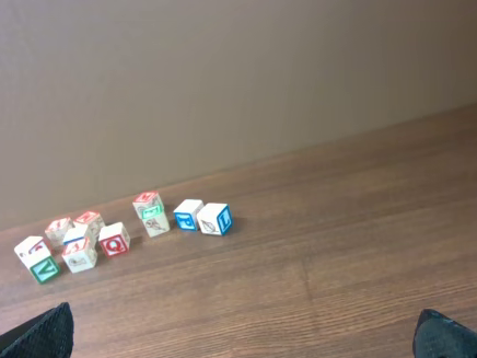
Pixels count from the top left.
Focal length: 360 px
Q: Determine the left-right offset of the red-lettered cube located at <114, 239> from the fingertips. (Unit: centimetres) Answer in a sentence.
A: The off-center distance of the red-lettered cube located at <114, 239> from the gripper centerline is 17.1 cm left.
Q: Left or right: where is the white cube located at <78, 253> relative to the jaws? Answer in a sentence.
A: To bring the tool in line with the white cube located at <78, 253>, nudge it left.
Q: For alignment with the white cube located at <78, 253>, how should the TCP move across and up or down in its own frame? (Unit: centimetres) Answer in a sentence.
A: The in-plane displacement from the gripper axis to the white cube located at <78, 253> amounts to 21.2 cm left and 18.1 cm down.
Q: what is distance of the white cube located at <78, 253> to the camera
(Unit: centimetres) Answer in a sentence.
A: Along the camera's viewing axis, the white cube located at <78, 253> is 44.7 cm out.
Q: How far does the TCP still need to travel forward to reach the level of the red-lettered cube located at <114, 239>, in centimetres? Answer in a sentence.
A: Looking down the gripper's axis, the fingertips are behind the red-lettered cube located at <114, 239> by 32.3 cm.
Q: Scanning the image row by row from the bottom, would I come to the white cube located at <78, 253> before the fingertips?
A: No.
